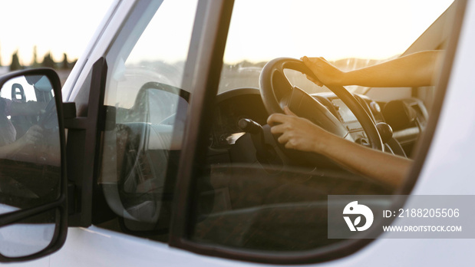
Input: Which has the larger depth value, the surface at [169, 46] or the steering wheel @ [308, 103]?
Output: The steering wheel @ [308, 103] is the farther one.
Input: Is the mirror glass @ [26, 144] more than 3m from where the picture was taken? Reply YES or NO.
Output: NO.
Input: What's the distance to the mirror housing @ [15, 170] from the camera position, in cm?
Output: Around 167.1cm.
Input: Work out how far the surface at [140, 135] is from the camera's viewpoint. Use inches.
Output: It's about 67.7in away.
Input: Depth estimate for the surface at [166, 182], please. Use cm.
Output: 162.7cm or so.
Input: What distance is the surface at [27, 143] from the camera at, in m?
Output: About 1.711m from the camera.
